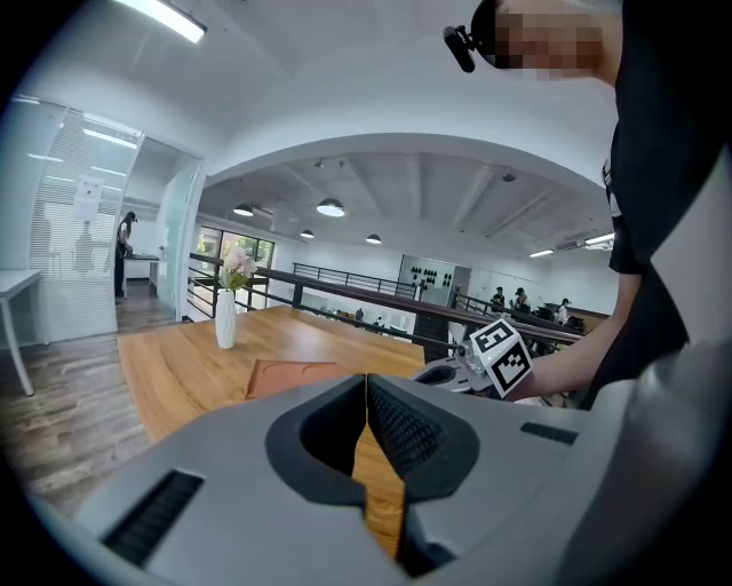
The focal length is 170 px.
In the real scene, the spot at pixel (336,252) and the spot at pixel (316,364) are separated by 21.7ft, point to point.
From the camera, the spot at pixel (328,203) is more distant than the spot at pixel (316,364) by 8.1ft.
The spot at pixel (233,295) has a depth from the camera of 1.8ft.
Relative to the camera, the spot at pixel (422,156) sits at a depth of 9.3ft.
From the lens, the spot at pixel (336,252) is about 22.2ft away.
